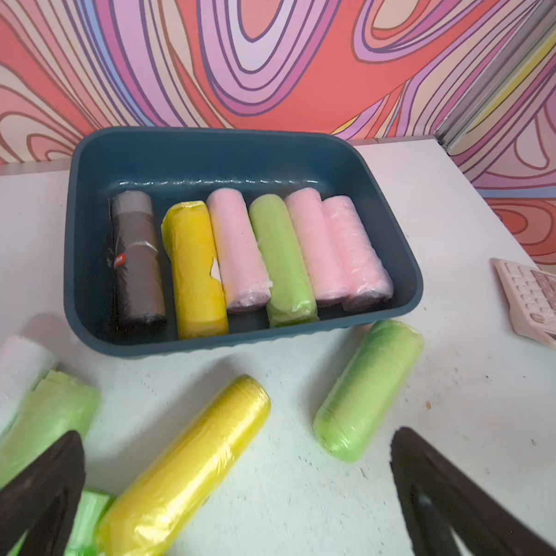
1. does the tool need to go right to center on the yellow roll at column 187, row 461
No
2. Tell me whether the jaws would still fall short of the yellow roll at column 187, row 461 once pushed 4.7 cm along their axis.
Yes
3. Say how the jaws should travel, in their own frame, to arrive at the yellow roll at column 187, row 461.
Left by 3.5 cm, down by 13.6 cm and forward by 8.7 cm
